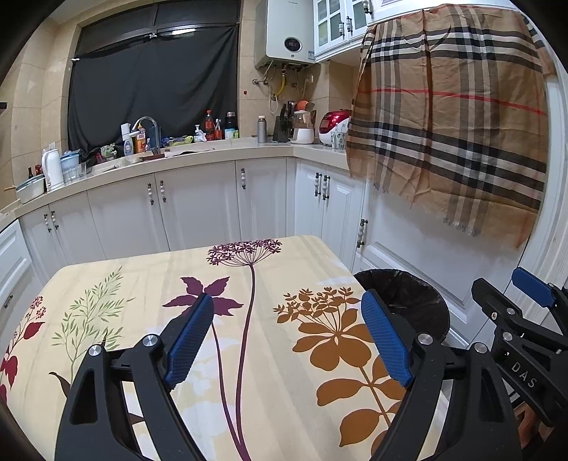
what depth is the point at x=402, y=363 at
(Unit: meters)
about 0.063m

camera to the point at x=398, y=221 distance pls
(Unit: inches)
about 25.1in

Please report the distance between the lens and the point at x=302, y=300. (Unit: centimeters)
about 33.8cm

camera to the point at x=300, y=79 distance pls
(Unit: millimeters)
about 1426mm

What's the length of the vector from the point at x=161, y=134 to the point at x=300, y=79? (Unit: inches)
about 46.3in

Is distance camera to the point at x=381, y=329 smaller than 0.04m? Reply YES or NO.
NO

